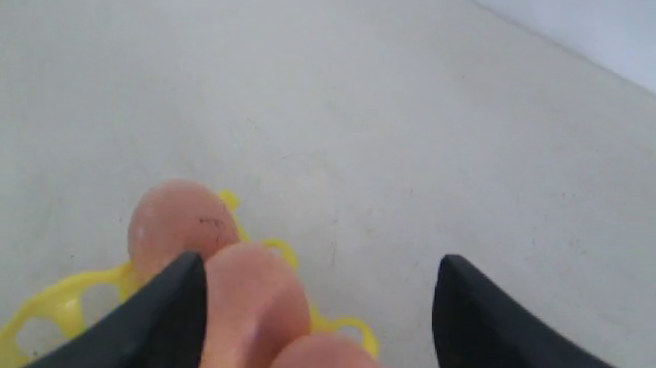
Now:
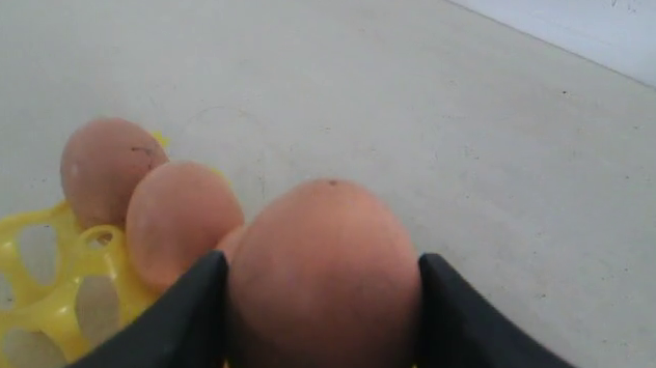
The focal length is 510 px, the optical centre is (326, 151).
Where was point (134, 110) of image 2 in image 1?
[214, 152]
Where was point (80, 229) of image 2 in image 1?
hidden
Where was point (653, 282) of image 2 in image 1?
out of view
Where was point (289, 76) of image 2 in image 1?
[372, 127]
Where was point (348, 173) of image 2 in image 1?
[427, 249]
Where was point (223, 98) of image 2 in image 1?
[303, 147]
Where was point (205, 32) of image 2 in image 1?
[292, 72]
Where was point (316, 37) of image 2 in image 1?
[405, 85]
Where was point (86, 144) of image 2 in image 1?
[156, 211]
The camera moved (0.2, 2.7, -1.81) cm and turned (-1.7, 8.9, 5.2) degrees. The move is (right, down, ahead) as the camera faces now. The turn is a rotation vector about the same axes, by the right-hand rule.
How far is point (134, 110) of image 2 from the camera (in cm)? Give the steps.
Same point in image 1: (214, 152)
Lens distortion: small
With the camera's turn undone = (214, 152) rotated by (1.7, -8.9, -5.2) degrees = (127, 151)
Parallax in y = 151 − 110 = 41 px
Pixels from centre = 151 − 151 = 0 px
Depth = (focal length × move down − pixels from centre × move ahead) / parallax = (510 × 2.7 − 0 × (-1.81)) / 41 = (1377 − 0) / 41 = 1377 / 41 = 33.6 cm
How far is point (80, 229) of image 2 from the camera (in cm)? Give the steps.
Same point in image 1: hidden, so can't triangulate
Depth ≈ 21.0 cm
